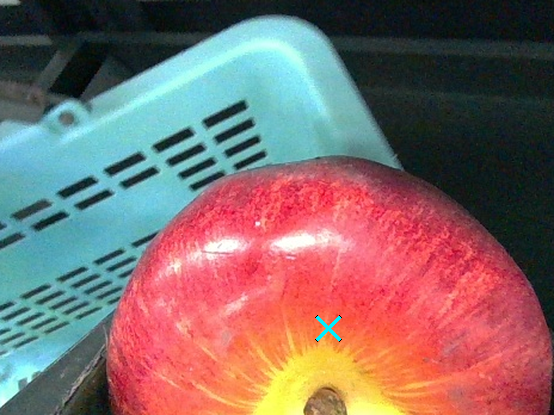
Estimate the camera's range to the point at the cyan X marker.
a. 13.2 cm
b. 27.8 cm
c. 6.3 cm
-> c.
